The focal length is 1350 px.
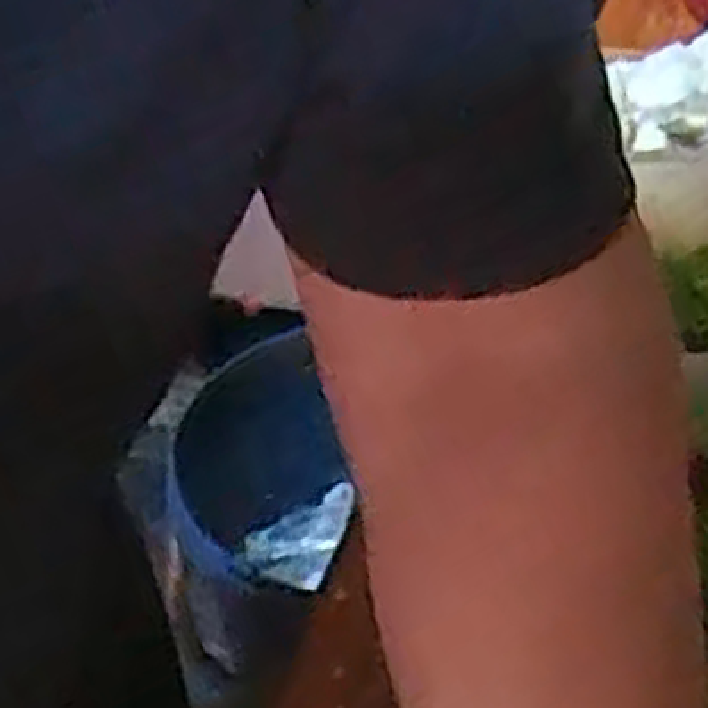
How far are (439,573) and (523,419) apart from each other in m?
0.044

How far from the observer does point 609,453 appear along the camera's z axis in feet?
1.029

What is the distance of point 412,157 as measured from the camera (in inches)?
11.89

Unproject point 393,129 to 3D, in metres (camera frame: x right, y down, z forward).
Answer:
(0.009, -0.048, 0.296)

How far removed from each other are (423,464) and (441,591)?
0.031 m

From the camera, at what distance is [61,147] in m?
0.273

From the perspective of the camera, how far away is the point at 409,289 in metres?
0.320

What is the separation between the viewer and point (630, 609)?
0.314m

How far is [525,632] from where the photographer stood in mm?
316

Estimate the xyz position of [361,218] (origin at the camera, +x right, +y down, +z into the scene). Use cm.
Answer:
(0.2, -3.0, 30.9)

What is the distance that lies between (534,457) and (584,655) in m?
0.049

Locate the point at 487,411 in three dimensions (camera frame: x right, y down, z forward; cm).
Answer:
(3.2, 1.3, 31.5)

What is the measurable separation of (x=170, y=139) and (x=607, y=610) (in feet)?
0.478

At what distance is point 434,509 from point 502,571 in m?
0.022

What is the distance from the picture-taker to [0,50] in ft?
0.835

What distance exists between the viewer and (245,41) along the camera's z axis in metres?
0.277

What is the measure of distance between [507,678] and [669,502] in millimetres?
58

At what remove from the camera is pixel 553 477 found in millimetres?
314
